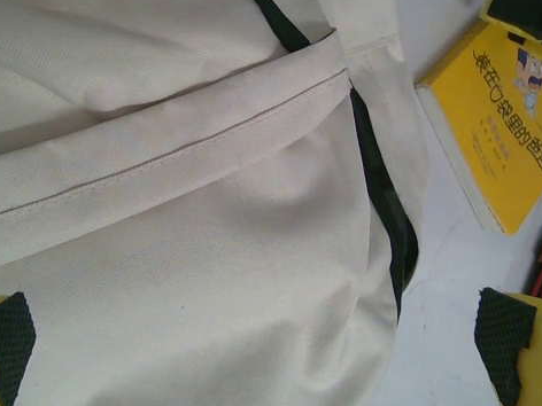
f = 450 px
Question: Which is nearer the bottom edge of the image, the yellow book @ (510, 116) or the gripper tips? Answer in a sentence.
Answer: The gripper tips are closer to the bottom edge than the yellow book @ (510, 116).

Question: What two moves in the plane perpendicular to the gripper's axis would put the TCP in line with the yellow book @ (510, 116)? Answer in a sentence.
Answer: Go 19.9 centimetres right and 5.3 centimetres down.

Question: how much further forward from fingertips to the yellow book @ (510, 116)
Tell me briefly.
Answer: Looks like 25.0 centimetres.

